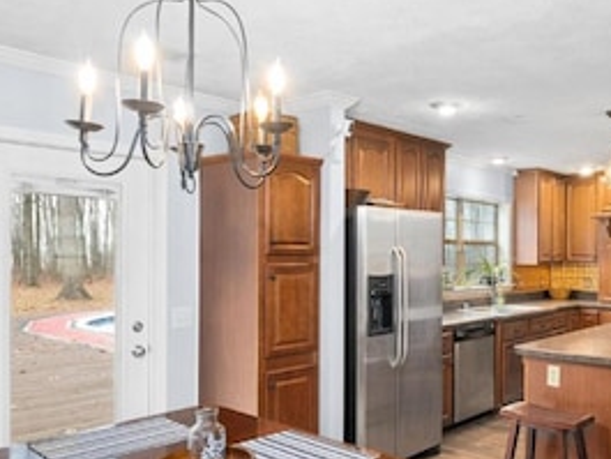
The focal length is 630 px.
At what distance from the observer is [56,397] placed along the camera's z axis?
364cm

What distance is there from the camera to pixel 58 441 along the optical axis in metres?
2.30

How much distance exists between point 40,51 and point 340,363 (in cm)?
237

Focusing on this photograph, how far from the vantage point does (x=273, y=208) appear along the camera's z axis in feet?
12.4

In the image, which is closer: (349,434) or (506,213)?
(349,434)

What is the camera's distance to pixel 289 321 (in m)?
3.85

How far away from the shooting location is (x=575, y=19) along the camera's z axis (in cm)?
254

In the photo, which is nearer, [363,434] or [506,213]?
[363,434]

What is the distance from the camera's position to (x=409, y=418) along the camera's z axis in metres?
4.33

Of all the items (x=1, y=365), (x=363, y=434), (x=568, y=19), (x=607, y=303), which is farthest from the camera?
(x=607, y=303)

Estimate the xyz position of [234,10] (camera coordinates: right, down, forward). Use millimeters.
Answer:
(-249, -849, 2604)

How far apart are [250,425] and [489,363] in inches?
136

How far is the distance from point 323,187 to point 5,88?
1.76m

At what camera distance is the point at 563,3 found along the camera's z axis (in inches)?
94.4

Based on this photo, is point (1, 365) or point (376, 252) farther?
point (376, 252)

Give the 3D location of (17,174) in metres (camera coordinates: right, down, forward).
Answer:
(-1.38, -0.27, 3.50)

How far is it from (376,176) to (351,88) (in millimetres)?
1031

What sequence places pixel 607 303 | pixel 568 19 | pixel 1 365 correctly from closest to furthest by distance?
pixel 568 19, pixel 1 365, pixel 607 303

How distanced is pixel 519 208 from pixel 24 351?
515 centimetres

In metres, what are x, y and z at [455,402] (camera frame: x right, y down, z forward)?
(1.25, 1.43, 5.01)

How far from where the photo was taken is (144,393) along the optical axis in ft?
12.4

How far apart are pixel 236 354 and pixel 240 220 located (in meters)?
0.78

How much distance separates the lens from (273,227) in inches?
149
